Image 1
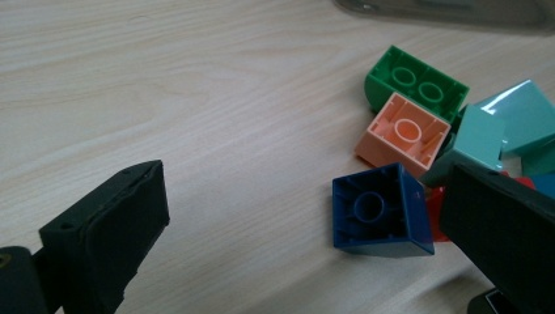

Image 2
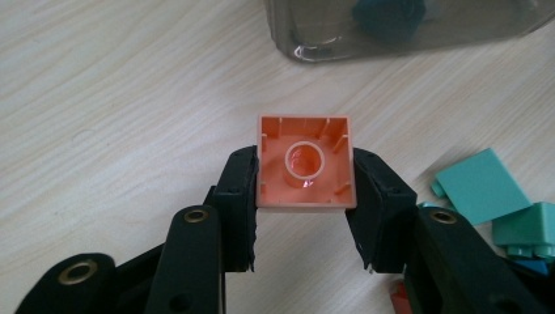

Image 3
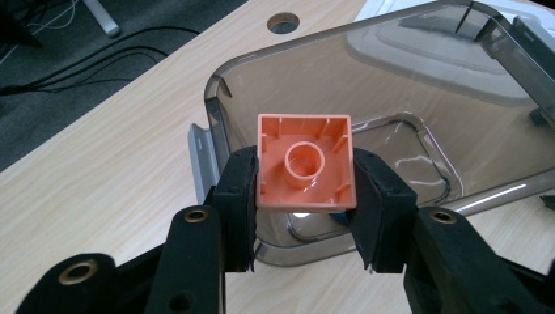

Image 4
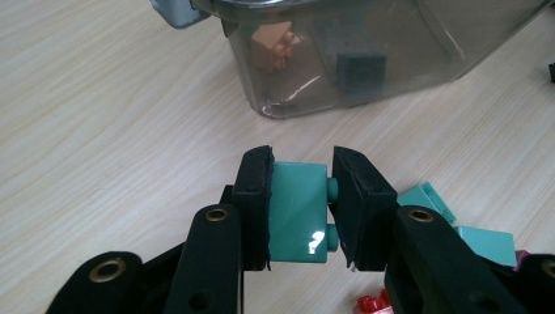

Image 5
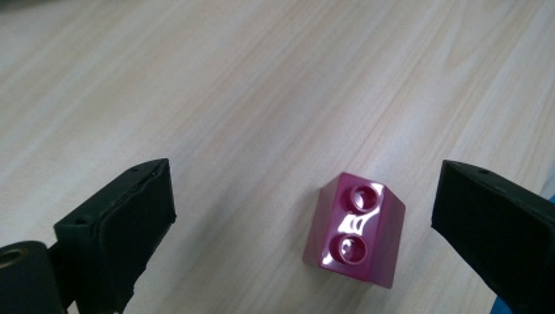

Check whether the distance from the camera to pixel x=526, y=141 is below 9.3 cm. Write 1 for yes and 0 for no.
0
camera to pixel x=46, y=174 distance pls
11.7 cm
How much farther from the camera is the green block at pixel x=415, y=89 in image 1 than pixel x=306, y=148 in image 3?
5.7 cm
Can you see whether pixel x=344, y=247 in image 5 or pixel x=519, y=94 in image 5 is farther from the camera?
pixel x=519, y=94 in image 5
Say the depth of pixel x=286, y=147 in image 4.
22.6 cm
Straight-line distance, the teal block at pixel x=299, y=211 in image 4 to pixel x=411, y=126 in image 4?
17.8 cm
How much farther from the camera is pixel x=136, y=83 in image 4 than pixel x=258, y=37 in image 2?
5.1 cm
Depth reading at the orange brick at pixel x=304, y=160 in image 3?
11.2 cm
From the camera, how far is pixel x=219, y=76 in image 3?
22.1 cm
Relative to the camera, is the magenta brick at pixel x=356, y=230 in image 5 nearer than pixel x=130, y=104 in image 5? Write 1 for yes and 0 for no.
1
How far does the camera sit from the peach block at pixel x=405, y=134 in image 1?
14.1 cm
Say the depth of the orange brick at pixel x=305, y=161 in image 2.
11.0 cm
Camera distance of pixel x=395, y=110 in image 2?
18.2 cm
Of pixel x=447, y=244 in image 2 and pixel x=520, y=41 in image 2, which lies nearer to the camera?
pixel x=447, y=244 in image 2
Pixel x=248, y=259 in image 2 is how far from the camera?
8.0 cm
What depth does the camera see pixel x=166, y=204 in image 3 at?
31.7 cm
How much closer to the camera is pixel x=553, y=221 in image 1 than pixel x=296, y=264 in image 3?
10.3 cm
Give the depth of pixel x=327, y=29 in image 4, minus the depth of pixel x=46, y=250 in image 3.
-17.3 cm
